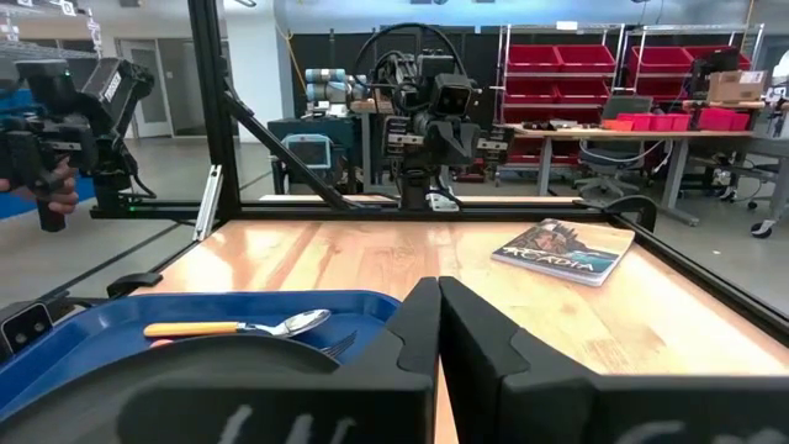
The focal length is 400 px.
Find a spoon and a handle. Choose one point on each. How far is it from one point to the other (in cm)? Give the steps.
Spoon: at (308, 320), depth ~ 40.3 cm
Handle: at (168, 328), depth ~ 40.3 cm
Offset across the image ~ 14.3 cm
Depth offset = 40.3 - 40.3 = 0.0 cm
Straight-line distance = sqrt(offset across the image**2 + depth offset**2) = sqrt(14.3**2 + 0.0**2) = 14.3 cm
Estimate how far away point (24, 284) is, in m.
2.431
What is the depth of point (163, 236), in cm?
323.1
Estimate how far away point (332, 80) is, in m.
2.659
